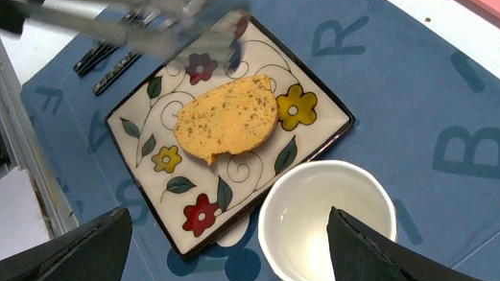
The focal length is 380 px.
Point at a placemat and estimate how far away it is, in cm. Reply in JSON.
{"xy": [454, 145], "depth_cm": 32.1}
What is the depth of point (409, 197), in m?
0.322
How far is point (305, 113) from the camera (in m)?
0.367
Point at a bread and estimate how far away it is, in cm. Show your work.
Pixel: (232, 117)
Edges: (177, 138), (276, 103)
Apparent size = sqrt((276 - 177)^2 + (138 - 103)^2) = 105 px
Real size ≈ 10.8 cm
Distance = focal length * real size / apparent size = 380 * 10.8 / 105 = 39.1 cm
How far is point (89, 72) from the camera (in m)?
0.513
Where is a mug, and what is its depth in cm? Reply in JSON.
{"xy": [295, 213], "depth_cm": 25.5}
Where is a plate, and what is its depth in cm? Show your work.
Pixel: (194, 199)
Edges: (141, 192), (299, 61)
Apparent size = sqrt((299 - 141)^2 + (192 - 61)^2) = 205 px
Real size ≈ 21.5 cm
Distance = focal length * real size / apparent size = 380 * 21.5 / 205 = 39.9 cm
